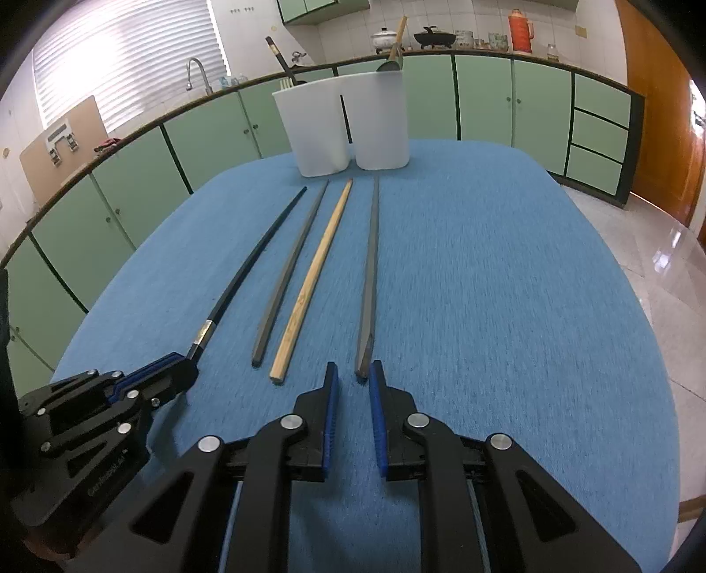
Question: Compute the depth of point (390, 317) in camera coordinates.
Answer: 148 mm

Question: distance camera point (243, 374)
Answer: 138 mm

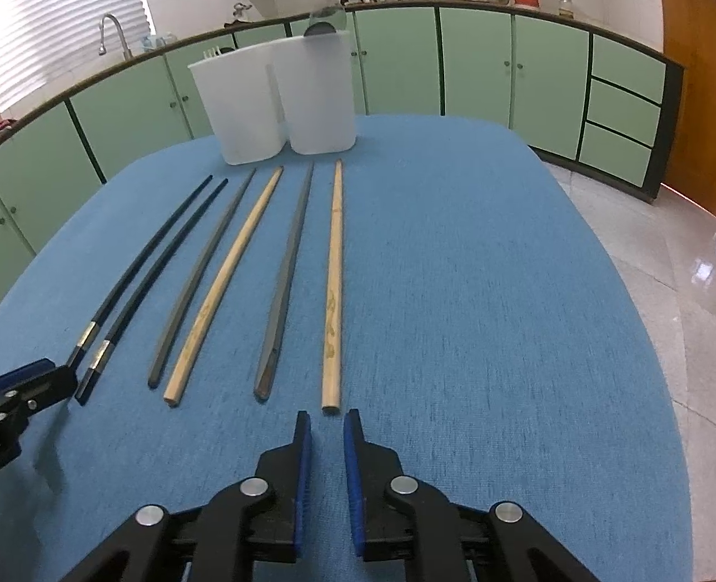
Question: Compute the depth of point (223, 161) in camera coordinates.
Answer: 350 mm

Question: distance camera point (188, 357)
Answer: 148 mm

